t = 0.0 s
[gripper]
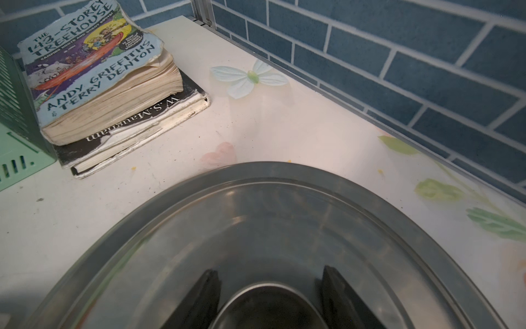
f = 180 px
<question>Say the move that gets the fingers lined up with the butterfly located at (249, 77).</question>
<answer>2.5 centimetres left; 8.1 centimetres up</answer>
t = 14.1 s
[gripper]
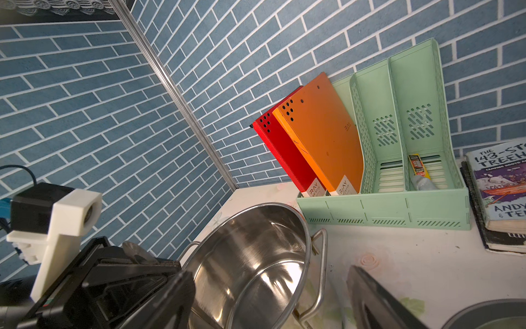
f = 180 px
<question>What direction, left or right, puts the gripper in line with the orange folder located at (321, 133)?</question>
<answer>right</answer>
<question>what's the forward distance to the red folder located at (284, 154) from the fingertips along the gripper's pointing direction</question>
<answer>35.1 centimetres</answer>
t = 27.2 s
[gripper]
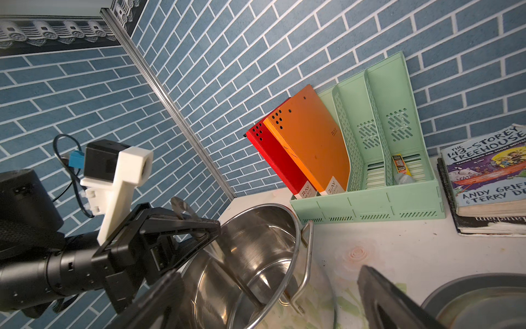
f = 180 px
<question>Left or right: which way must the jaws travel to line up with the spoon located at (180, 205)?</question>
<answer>left</answer>
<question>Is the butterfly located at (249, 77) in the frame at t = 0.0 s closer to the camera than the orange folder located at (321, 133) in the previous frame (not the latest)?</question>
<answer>yep</answer>
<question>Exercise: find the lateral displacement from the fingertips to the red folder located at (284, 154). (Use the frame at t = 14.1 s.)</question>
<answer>4.1 centimetres right</answer>
